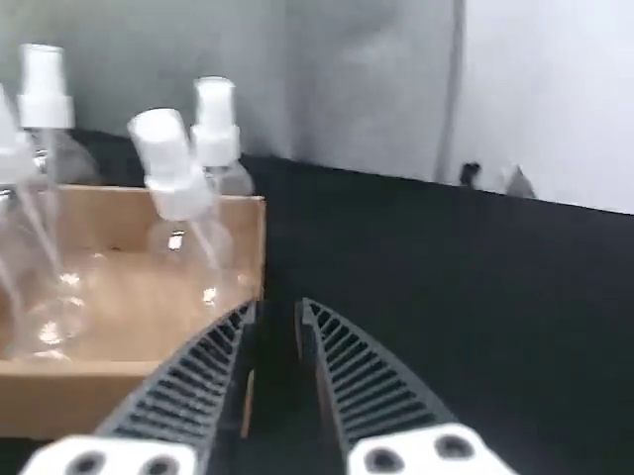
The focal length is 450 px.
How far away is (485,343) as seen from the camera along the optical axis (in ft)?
0.92

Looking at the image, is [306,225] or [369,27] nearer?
[306,225]

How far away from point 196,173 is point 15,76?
0.35m

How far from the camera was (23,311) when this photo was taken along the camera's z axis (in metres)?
0.27

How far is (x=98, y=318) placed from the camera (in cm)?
27.3

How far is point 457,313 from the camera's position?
0.981ft

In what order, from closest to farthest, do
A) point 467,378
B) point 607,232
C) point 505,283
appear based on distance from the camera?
point 467,378 → point 505,283 → point 607,232

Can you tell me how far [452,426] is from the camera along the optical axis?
3.20 inches

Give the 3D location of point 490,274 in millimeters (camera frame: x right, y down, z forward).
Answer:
(131, 31, 331)

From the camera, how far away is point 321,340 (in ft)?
0.36

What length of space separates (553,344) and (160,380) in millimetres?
266

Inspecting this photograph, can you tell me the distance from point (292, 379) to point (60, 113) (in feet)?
0.63

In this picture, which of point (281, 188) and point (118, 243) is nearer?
point (118, 243)

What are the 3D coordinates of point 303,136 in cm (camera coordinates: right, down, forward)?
(-0.9, -10.1, 46.9)

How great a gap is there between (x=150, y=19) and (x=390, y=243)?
28.7 centimetres

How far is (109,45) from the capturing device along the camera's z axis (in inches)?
16.22

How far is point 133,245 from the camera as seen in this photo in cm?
32.7

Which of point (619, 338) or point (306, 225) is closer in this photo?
point (619, 338)

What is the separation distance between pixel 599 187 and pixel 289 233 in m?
0.48

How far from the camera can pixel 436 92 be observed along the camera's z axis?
1.550ft

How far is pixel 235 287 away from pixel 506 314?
182mm

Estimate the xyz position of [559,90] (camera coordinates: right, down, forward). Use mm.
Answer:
(297, -172, 543)

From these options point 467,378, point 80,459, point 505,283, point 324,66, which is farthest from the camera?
point 324,66
